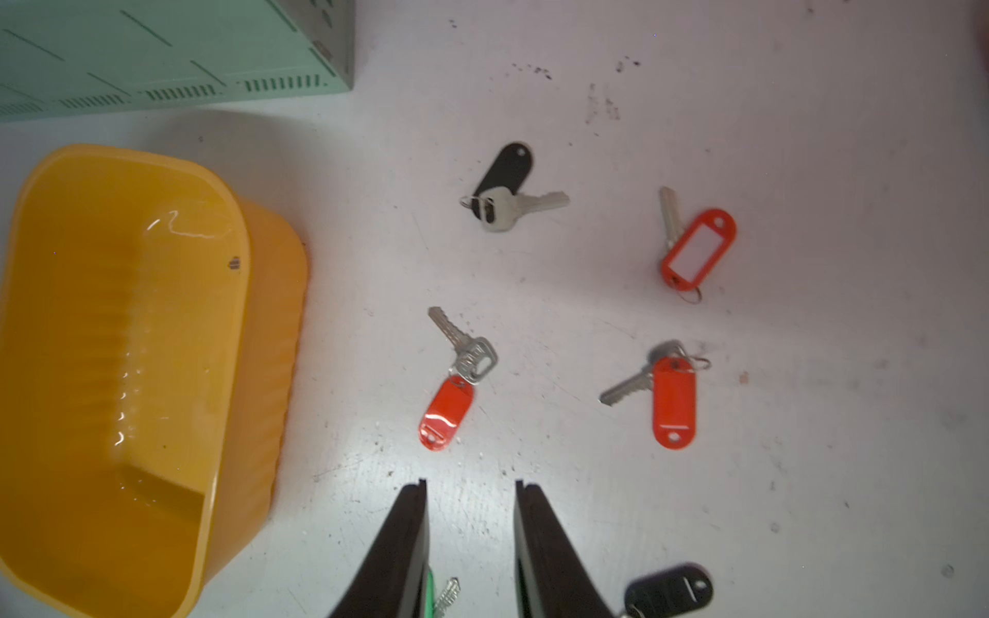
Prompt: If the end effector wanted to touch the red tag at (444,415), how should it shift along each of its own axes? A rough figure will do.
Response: left by 2 centimetres, down by 7 centimetres and forward by 11 centimetres

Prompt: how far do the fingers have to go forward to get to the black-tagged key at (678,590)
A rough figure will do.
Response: 5 centimetres

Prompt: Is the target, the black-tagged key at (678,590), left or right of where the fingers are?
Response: right

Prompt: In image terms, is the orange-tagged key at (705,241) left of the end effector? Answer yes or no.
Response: no

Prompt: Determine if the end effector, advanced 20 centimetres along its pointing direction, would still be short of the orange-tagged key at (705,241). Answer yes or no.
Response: no

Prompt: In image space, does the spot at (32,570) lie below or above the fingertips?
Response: below

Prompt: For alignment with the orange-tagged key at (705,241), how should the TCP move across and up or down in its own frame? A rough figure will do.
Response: right by 13 centimetres and up by 3 centimetres

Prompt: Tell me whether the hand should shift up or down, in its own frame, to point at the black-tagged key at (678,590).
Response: down

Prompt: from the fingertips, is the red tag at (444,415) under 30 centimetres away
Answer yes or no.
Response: yes

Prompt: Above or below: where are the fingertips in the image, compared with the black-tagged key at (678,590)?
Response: above

